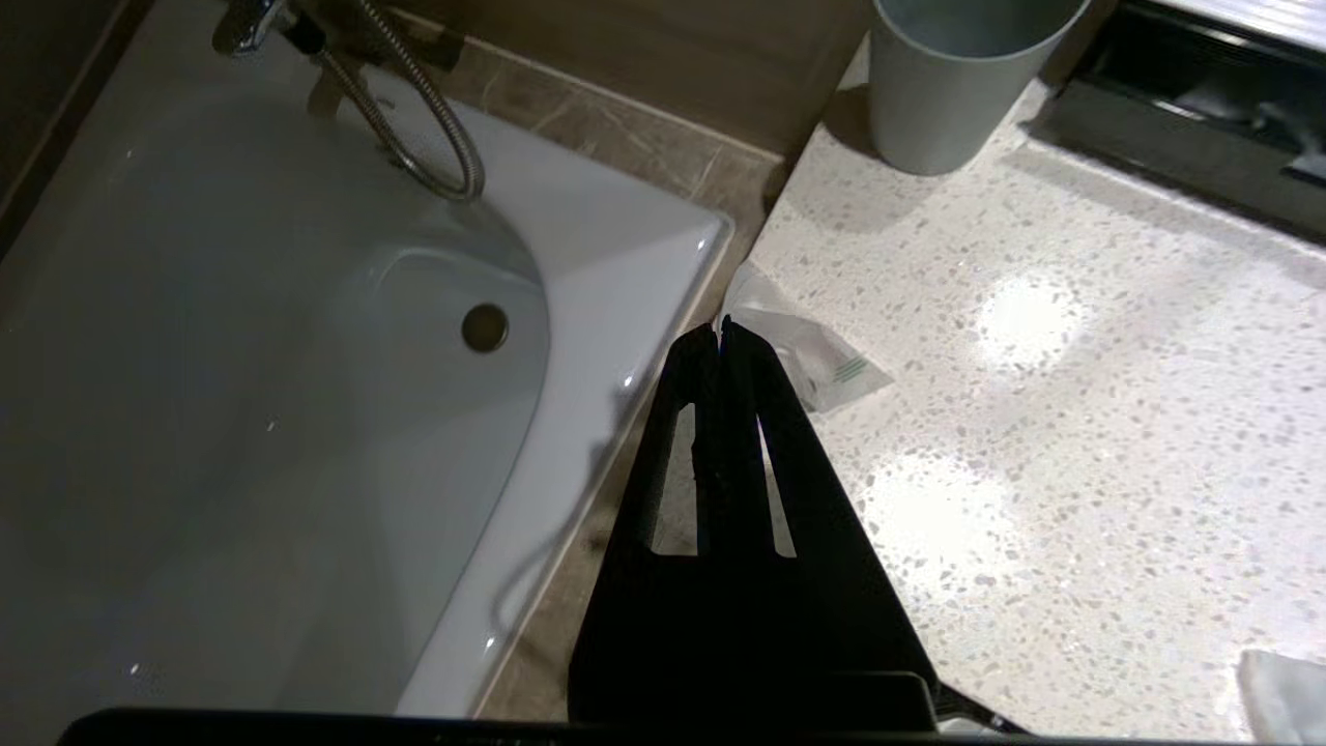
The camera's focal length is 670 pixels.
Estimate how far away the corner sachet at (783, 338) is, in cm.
32.1
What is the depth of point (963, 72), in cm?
23.7
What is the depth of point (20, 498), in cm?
81.8
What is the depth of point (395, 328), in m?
1.088
